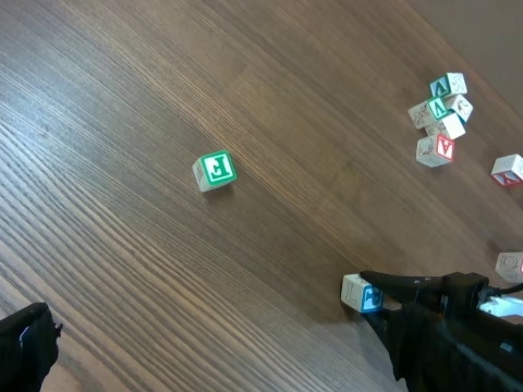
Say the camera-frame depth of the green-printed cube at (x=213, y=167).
33.1 centimeters
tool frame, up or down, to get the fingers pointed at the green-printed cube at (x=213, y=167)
Down
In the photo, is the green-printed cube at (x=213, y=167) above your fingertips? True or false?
True
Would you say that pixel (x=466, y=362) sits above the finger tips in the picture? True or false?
False
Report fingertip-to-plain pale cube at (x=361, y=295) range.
30.4 centimeters
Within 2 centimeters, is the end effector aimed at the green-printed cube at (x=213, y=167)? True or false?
False
